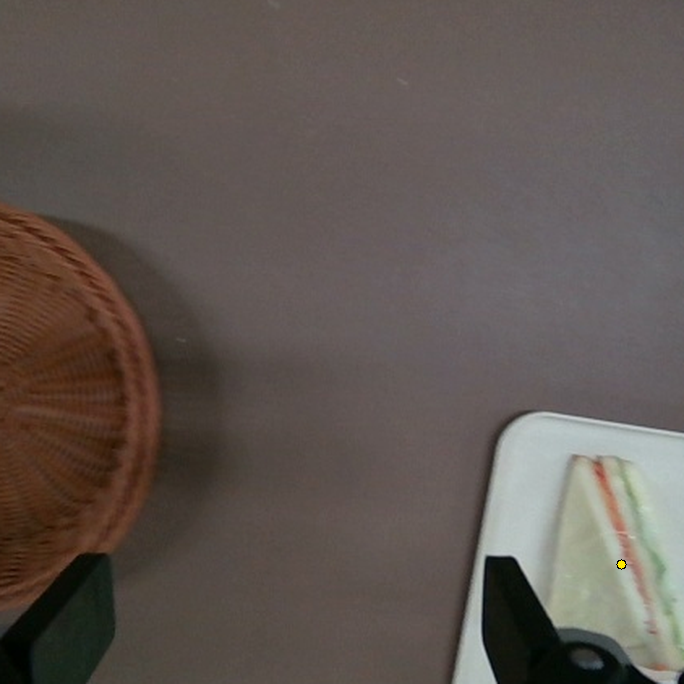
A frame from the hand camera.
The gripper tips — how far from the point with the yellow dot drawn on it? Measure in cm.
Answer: 39.5
